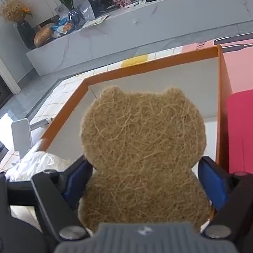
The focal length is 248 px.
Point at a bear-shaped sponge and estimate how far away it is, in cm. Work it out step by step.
Pixel: (143, 131)
Opposite edges: (87, 159), (201, 157)
Span in pixels = √((201 − 87)² + (159 − 157)²) = 114 px
Actual span ≈ 5.3 cm
Depth = focal length × actual span / span in pixels = 248 × 5.3 / 114 = 11.5 cm
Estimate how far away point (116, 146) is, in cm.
11.2
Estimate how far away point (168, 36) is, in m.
1.798
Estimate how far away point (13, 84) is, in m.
2.364
